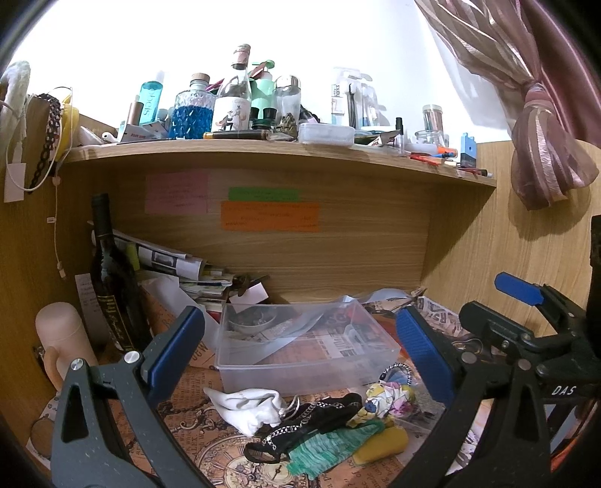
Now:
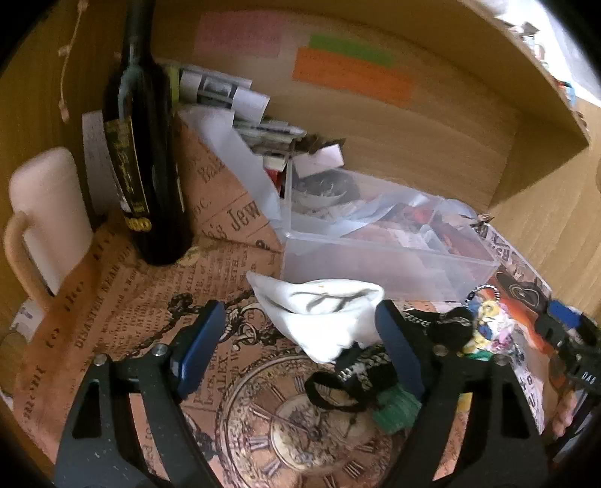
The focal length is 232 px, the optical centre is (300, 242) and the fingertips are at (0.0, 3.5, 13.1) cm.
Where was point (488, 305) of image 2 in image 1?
[373, 388]
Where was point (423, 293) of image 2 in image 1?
[342, 383]
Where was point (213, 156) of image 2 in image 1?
[169, 314]
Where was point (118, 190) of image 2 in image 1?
[112, 335]
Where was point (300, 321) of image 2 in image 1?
[234, 415]
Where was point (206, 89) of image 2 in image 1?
[156, 260]
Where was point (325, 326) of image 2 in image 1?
[246, 416]
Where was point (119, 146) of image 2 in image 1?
[109, 311]
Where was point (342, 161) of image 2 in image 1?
[266, 295]
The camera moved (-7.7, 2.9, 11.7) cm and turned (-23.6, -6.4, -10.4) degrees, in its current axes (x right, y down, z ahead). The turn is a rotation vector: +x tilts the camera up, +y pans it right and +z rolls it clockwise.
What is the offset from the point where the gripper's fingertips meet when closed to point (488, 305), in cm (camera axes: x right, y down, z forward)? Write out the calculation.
In image 1: (373, 388)
Lens distortion: too large to triangulate
Depth ≈ 14.7 cm
Right of the camera ≈ 16.5 cm
Down from the camera ≈ 5.5 cm
Offset = (right, down, depth) - fingertips = (16.5, 5.5, 14.7) - (0.0, 3.5, 13.1) = (16.5, 2.0, 1.6) cm
Would closing now pinch that exact spot? no
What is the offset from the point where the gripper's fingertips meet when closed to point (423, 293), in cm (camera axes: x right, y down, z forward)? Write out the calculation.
In image 1: (342, 383)
Lens distortion: too large to triangulate
Depth ≈ 22.6 cm
Right of the camera ≈ 13.5 cm
Down from the camera ≈ 5.6 cm
Offset = (right, down, depth) - fingertips = (13.5, 5.6, 22.6) - (0.0, 3.5, 13.1) = (13.5, 2.1, 9.5) cm
Would closing now pinch that exact spot? no
